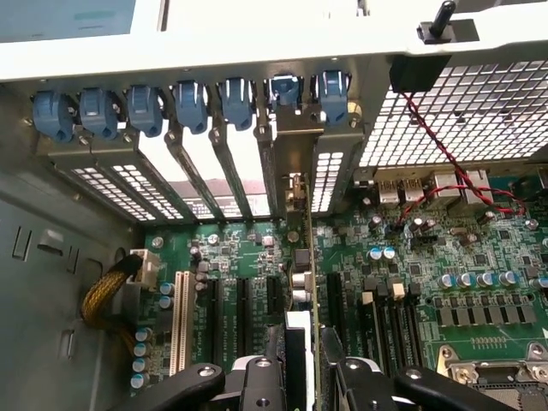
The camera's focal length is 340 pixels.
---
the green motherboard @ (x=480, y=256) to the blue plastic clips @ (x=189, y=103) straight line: 215 mm
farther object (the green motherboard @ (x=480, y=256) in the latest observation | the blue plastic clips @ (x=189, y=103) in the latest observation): The green motherboard
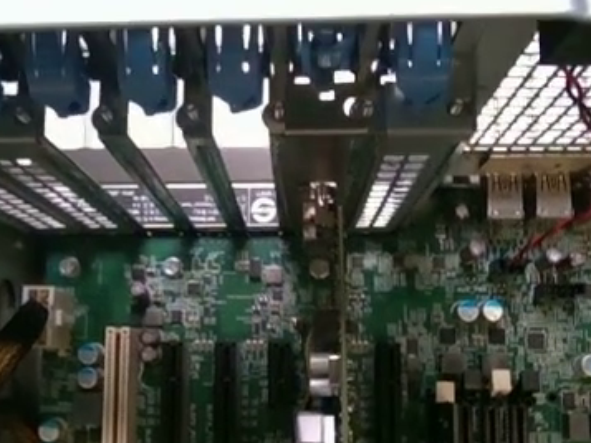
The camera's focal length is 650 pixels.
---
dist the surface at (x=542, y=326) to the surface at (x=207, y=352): 129 mm
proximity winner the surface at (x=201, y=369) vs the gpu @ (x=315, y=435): The gpu @ (x=315, y=435)
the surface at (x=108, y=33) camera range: 147 mm
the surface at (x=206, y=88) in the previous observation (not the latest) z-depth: 145 mm
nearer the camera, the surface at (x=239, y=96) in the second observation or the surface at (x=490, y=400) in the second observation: The surface at (x=239, y=96) in the second observation
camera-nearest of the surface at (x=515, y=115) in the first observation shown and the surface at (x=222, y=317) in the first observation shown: The surface at (x=515, y=115) in the first observation shown
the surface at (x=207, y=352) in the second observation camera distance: 250 mm
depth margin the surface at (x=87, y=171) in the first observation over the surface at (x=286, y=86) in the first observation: 25 mm
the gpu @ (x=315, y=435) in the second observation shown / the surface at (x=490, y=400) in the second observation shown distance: 92 mm
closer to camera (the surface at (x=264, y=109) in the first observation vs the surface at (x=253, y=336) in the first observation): The surface at (x=264, y=109) in the first observation
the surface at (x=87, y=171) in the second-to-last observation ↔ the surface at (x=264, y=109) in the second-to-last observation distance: 94 mm
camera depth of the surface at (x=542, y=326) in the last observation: 252 mm
